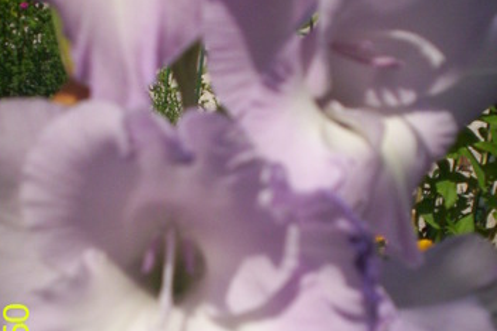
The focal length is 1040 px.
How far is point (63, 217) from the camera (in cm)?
28.9
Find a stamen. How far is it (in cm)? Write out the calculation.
Location: (167, 273)
Edges: (163, 320), (172, 228)
Size in the image = √((172 − 163)² + (320 − 228)²) = 92 px
True size ≈ 2.7 cm
Distance from the camera = focal length × true size ÷ size in the image = 1040 × 2.7 ÷ 92 = 30.5 cm
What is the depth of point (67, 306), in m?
0.301
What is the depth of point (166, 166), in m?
0.285
